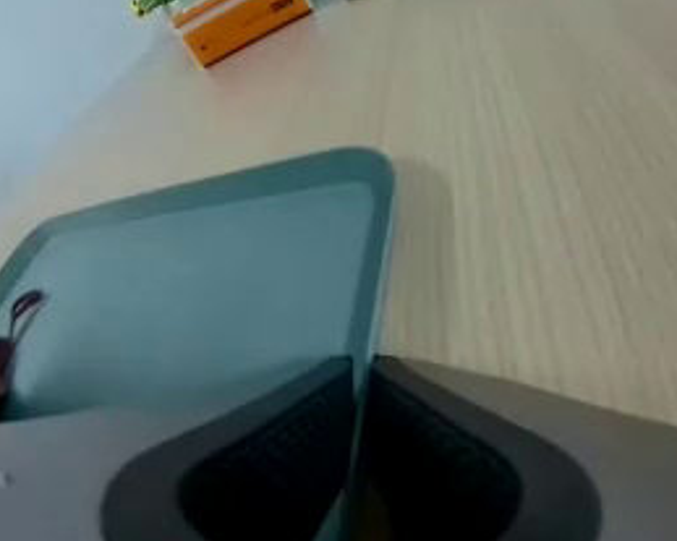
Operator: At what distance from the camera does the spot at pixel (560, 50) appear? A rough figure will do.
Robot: 7 in
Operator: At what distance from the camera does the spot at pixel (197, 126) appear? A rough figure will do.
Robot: 13 in
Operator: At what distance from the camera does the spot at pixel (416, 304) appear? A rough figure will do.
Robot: 5 in
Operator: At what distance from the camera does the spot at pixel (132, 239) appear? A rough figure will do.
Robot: 9 in
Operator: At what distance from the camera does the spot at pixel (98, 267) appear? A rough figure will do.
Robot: 9 in
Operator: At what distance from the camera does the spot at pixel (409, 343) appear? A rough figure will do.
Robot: 5 in
